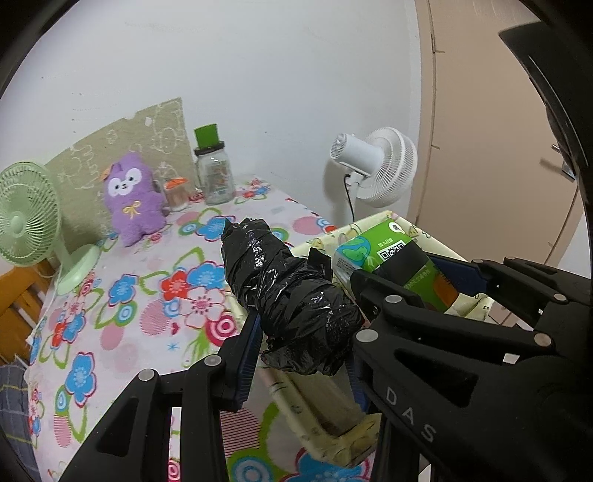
### Please report the distance between the lens and the point at (308, 369). (in centimeters)
8.9

### Could you tell me how far apart the point at (308, 369) and the point at (115, 314) really are (centimeters)?
34.9

### please estimate depth for the point at (465, 131)
(in centimeters)
68.3

### How far away from the viewer does the point at (212, 343) sit (centimeters)?
23.9

### Range to the point at (387, 390) (centimeters)?
4.9

### I'd like the distance from the camera to the point at (115, 314). (in centimeters)
26.9

### How far from the point at (426, 108) is the point at (465, 131) (centimeters)?
22.5

